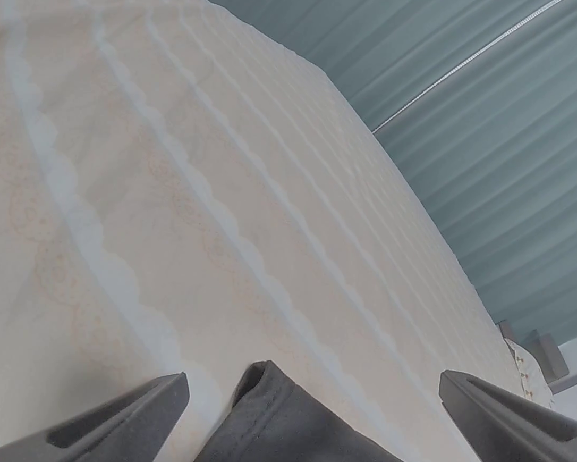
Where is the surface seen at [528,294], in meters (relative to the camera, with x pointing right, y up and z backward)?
(1.314, -0.341, -1.160)

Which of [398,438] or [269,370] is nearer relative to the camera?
[269,370]

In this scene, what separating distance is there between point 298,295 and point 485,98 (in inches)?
53.10

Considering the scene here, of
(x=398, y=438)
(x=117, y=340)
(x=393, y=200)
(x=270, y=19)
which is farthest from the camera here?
(x=270, y=19)

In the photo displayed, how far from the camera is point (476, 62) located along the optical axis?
0.951m

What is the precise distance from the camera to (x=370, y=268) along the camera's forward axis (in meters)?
0.285

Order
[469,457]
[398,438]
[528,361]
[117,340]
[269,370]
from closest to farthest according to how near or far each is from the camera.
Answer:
[117,340]
[269,370]
[398,438]
[469,457]
[528,361]

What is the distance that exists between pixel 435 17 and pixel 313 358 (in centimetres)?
146.7

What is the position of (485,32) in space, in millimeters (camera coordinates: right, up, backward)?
(855, 902, -885)

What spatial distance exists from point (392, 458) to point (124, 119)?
0.882 ft

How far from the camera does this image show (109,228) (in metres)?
0.110

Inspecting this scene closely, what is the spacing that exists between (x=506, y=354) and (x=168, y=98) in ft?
4.165

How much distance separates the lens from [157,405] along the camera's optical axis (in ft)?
0.238

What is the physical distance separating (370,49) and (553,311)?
5.790 feet

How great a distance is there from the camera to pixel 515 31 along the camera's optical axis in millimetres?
820

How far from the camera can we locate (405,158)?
1226mm

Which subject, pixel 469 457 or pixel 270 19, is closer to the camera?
pixel 469 457

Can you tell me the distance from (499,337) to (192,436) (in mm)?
1278

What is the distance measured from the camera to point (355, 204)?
1.185 ft

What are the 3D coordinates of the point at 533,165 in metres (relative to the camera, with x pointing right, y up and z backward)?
(1.118, 0.317, -0.971)

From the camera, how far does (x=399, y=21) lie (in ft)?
3.381

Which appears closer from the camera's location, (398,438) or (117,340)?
(117,340)

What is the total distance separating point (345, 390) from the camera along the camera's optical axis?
0.157m
